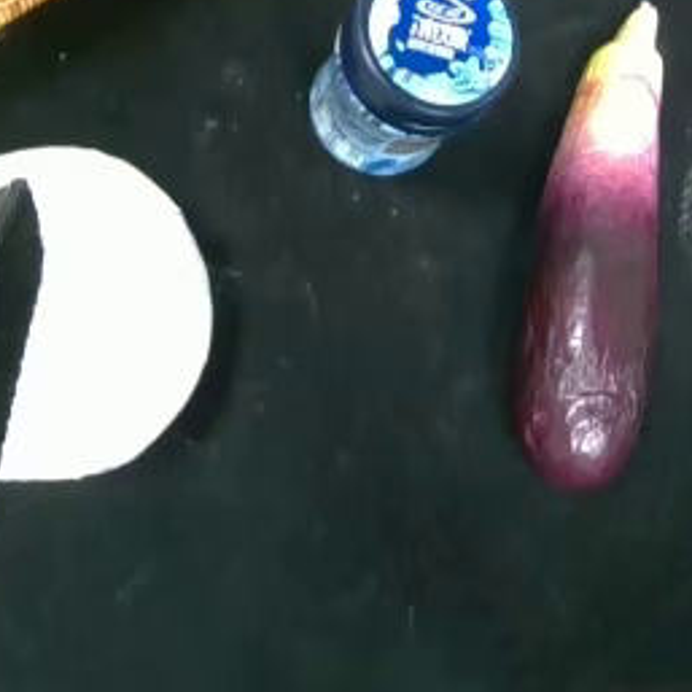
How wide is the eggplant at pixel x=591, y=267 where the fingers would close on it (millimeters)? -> 36 mm
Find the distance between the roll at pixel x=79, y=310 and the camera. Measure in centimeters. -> 26.6 cm
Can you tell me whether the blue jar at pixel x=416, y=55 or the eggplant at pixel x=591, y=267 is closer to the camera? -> the blue jar
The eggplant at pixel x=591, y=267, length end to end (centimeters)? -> 16.3 cm
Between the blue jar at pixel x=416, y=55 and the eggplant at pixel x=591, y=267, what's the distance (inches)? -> 3.7 in
